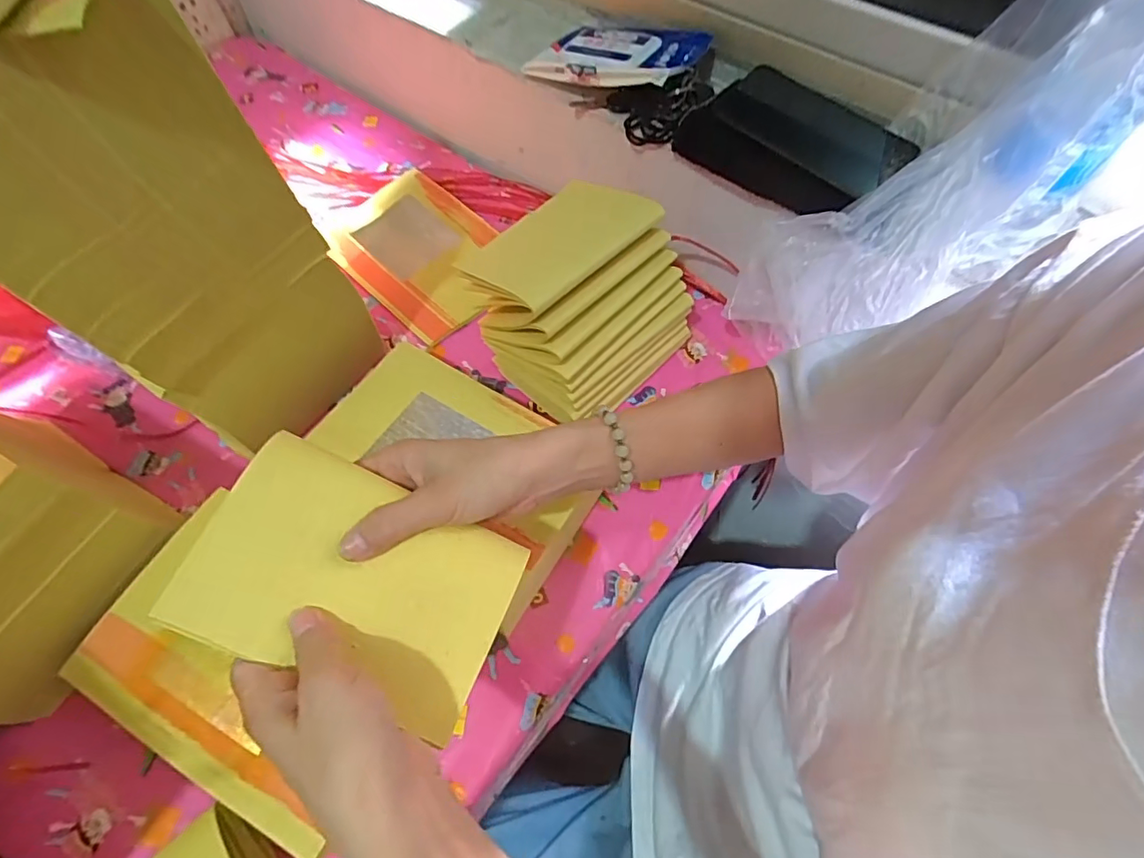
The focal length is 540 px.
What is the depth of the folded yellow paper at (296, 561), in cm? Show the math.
Edge pixels: (204, 525), (487, 652)
Actual span ~ 16.7 cm
Span in pixels = sqrt((487 - 204)**2 + (652 - 525)**2) = 310 px
Distance = focal length * actual span / span in pixels = 540 * 16.7 / 310 = 29.1 cm
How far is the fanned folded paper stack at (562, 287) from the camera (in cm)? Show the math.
Edge pixels: (495, 361), (670, 236)
Actual span ~ 20.3 cm
Span in pixels = sqrt((670 - 495)**2 + (361 - 236)**2) = 215 px
Distance = focal length * actual span / span in pixels = 540 * 20.3 / 215 = 51.0 cm
